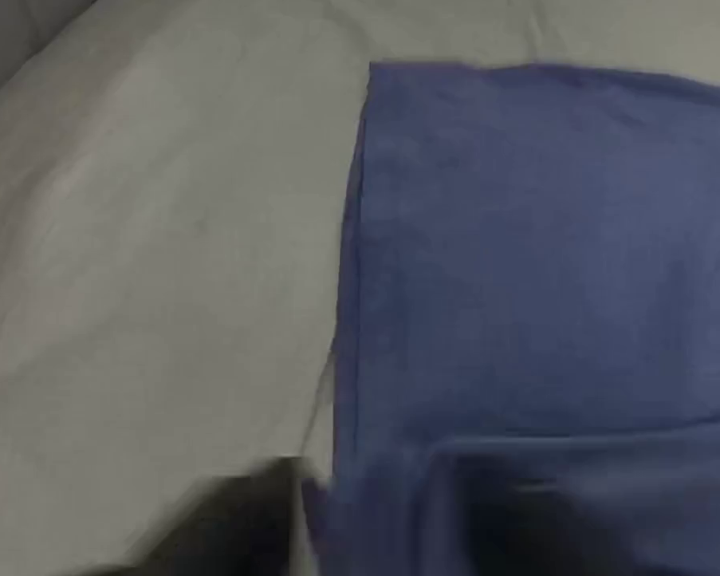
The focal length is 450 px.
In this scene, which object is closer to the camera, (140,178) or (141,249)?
(141,249)

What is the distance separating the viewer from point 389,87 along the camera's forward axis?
0.28 meters

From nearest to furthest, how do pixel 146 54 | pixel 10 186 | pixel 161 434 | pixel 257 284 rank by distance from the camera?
pixel 161 434 < pixel 257 284 < pixel 10 186 < pixel 146 54

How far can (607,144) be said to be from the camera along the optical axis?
0.791ft

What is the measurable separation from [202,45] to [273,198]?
0.22 metres

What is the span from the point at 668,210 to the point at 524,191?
0.281 ft

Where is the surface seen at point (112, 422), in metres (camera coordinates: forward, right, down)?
(0.164, -0.101, 0.055)

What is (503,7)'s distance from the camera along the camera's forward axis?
0.36m

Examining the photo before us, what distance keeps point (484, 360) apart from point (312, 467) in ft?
0.25

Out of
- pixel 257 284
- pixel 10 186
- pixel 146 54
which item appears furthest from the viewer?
pixel 146 54

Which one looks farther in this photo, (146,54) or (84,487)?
(146,54)

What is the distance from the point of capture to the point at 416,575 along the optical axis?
0.406ft

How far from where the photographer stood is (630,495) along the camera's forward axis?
0.14m

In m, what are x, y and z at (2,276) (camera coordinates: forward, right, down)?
(0.213, -0.209, -0.005)

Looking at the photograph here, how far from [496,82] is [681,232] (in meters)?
0.16

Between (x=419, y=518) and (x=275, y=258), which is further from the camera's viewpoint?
(x=275, y=258)

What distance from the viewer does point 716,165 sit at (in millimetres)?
229

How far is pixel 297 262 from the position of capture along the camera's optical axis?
7.99 inches

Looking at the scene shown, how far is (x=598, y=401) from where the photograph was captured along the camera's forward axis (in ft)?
0.51

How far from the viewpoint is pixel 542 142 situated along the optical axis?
243 mm

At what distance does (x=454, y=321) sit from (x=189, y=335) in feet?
0.36

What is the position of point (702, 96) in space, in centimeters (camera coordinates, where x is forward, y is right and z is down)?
(27.5, 27.6, -15.4)

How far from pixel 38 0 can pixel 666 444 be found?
72.9 centimetres
